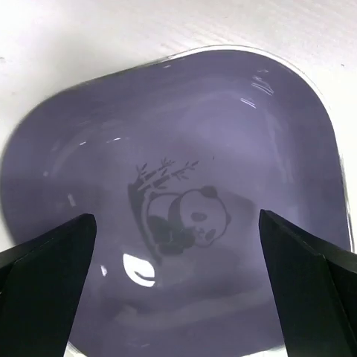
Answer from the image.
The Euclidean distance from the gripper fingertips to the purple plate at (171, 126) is 49mm.
